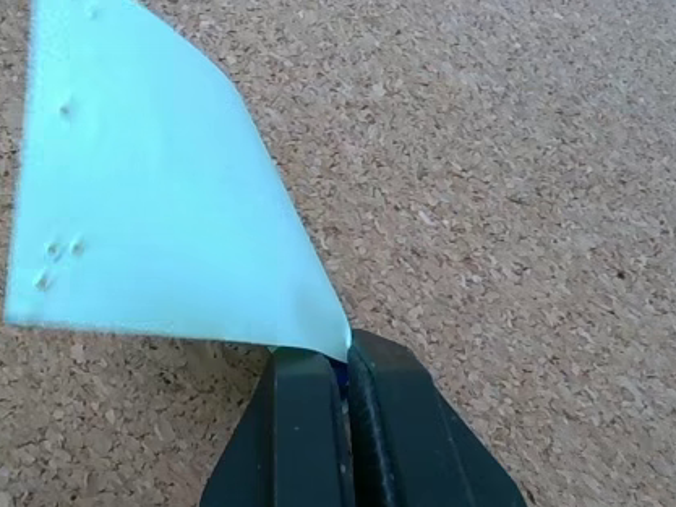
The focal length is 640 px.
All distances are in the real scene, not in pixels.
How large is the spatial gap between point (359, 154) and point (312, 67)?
2.4 cm

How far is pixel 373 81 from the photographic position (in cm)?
14.4

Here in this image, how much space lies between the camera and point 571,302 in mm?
128

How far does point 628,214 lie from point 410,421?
0.306 feet

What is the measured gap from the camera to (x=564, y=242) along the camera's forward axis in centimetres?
13.5

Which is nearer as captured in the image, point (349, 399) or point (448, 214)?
point (349, 399)

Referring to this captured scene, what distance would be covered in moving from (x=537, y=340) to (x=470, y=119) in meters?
0.052

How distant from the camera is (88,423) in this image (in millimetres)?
92

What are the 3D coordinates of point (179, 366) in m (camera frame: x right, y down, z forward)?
(-0.026, 0.018, 0.100)

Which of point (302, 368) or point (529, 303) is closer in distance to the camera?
point (302, 368)

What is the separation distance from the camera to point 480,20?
164 millimetres

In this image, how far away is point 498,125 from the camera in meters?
0.147

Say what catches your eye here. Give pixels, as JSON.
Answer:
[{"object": "green note", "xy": [149, 200]}]

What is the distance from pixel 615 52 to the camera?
0.561ft

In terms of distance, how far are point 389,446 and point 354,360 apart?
22 millimetres

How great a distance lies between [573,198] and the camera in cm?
14.2

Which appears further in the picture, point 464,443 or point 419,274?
point 419,274

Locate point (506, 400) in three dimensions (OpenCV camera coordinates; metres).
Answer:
(0.029, 0.026, 0.114)
